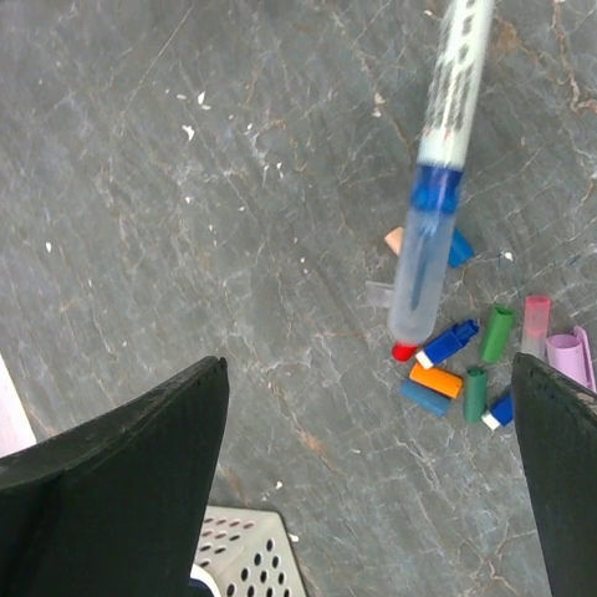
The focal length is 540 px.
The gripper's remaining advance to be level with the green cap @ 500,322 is 9.2 centimeters.
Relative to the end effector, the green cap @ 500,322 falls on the right.
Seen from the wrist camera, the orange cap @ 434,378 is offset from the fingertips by 3.7 centimeters right.
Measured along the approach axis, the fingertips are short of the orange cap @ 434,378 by 8.5 centimeters.
